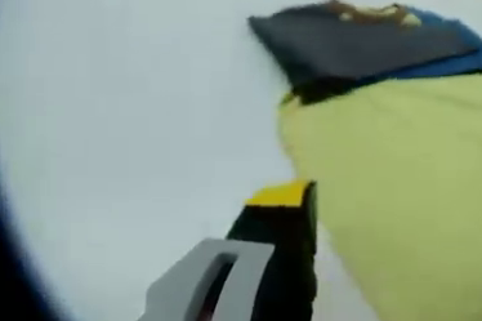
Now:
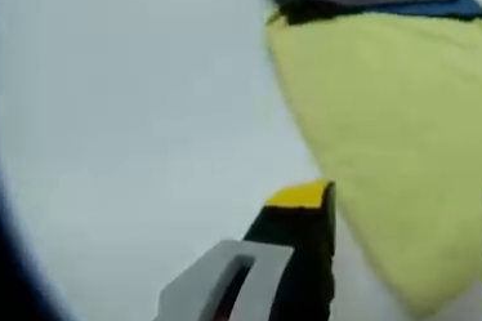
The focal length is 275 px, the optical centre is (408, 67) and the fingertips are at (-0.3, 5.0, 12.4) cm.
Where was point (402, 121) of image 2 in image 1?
[425, 204]
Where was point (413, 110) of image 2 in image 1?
[436, 189]
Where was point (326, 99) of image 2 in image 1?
[346, 190]
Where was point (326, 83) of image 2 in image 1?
[346, 171]
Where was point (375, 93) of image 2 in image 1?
[397, 176]
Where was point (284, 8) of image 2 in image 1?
[296, 88]
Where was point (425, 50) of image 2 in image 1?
[447, 118]
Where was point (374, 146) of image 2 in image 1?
[396, 232]
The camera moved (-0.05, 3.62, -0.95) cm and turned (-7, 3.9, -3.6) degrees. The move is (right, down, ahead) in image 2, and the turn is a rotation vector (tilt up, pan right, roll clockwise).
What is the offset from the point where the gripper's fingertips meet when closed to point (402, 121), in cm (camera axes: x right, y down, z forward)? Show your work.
Match in image 1: (425, 204)
Lens distortion: too large to triangulate
Depth: about 19.7 cm
Right of the camera = (x - centre x) * depth / focal length = (402 - 408) * 19.7 / 275 = -0.4 cm
Down from the camera = (y - centre y) * depth / focal length = (121 - 67) * 19.7 / 275 = 3.9 cm
Offset = (right, down, depth) - fingertips = (-0.4, 3.9, 19.7) - (-0.3, 5.0, 12.4) = (-0.1, -1.1, 7.3) cm
Between the fingers? no
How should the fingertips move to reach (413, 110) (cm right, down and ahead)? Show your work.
Match in image 1: (436, 189)
Lens distortion: too large to triangulate
Depth: about 21.1 cm
Right of the camera = (x - centre x) * depth / focal length = (413 - 408) * 21.1 / 275 = 0.4 cm
Down from the camera = (y - centre y) * depth / focal length = (110 - 67) * 21.1 / 275 = 3.3 cm
Offset = (right, down, depth) - fingertips = (0.4, 3.3, 21.1) - (-0.3, 5.0, 12.4) = (0.7, -1.7, 8.7) cm
Between the fingers? no
